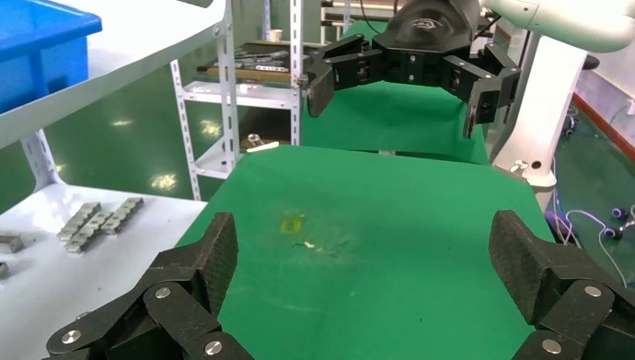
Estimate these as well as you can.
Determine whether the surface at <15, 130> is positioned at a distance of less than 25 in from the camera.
yes

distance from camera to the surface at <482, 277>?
Depth: 53.8 cm.

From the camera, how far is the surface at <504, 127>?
About 162.3 cm from the camera.

